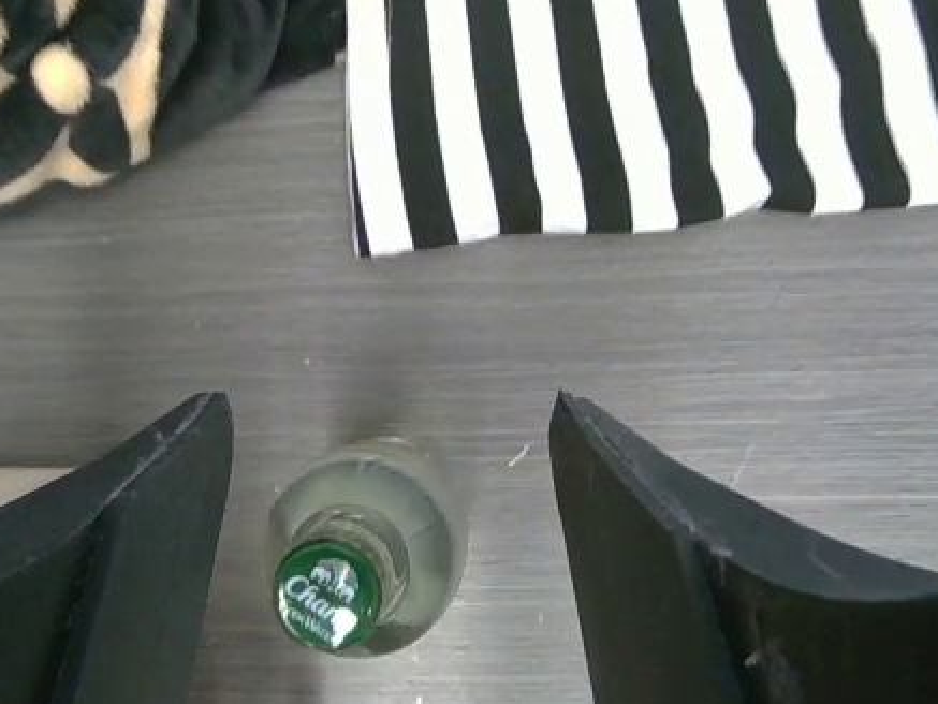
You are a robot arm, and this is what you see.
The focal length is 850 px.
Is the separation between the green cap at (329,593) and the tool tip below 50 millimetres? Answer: No
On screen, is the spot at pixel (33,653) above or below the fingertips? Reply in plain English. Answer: The spot at pixel (33,653) appears below the fingertips in the photo.
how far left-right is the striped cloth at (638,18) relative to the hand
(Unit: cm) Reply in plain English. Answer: Measured sideways from the fingers, the position of the striped cloth at (638,18) is 10.7 centimetres right.
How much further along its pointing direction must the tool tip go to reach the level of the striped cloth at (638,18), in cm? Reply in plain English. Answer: For the fingertips to be even with the striped cloth at (638,18), the arm must advance 25.5 centimetres.
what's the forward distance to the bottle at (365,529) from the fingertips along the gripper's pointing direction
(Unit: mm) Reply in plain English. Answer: Only counting the approach direction, the bottle at (365,529) is forward of the fingertip plane by 16 millimetres.
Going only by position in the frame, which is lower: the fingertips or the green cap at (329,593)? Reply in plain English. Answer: The green cap at (329,593) is lower in the frame.
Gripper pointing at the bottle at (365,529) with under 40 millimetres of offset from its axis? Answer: No
